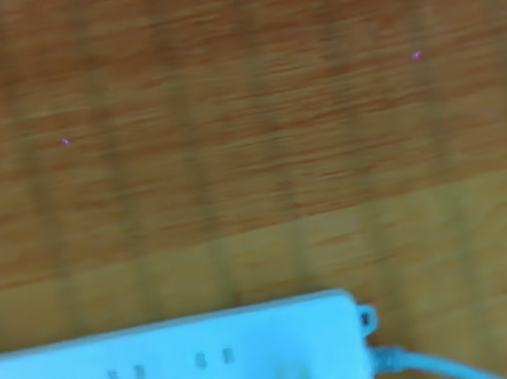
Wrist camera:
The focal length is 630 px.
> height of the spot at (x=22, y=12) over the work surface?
Its height is 0.000m.
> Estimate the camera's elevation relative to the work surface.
It's 0.313m up.
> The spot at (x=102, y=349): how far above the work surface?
Its height is 0.027m.
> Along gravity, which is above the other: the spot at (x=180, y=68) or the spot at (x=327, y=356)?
The spot at (x=327, y=356) is higher.
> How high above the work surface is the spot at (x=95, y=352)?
It's 0.027m up.
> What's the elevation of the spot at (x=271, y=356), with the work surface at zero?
Its height is 0.028m.
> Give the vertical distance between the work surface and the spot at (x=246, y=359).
Its height is 0.028m.
